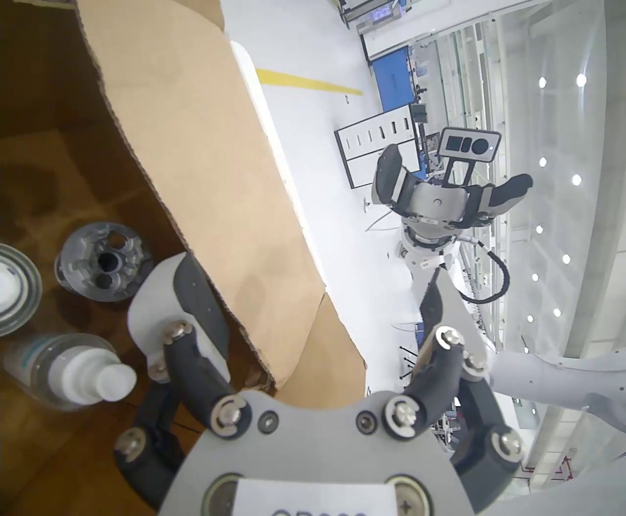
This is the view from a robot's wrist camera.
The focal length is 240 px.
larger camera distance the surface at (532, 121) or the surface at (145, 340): the surface at (532, 121)
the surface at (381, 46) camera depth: 4.36 m
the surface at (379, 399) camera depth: 0.06 m
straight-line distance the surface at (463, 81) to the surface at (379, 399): 6.67 m
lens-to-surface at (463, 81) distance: 4.66 m
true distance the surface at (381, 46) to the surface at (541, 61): 3.12 m
